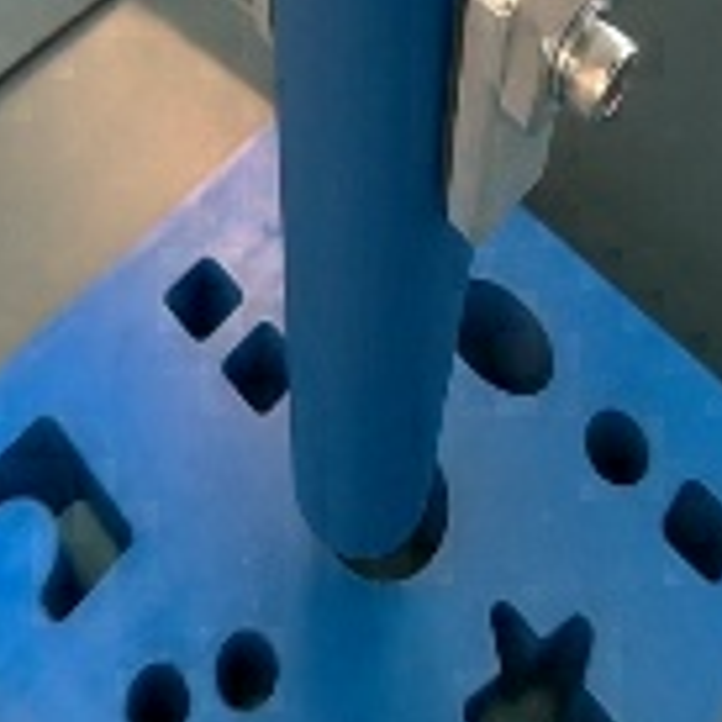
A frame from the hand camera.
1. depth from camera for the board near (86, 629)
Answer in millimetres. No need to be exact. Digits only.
253
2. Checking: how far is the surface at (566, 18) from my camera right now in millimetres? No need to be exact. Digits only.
102
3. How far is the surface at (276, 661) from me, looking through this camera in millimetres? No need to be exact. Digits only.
254
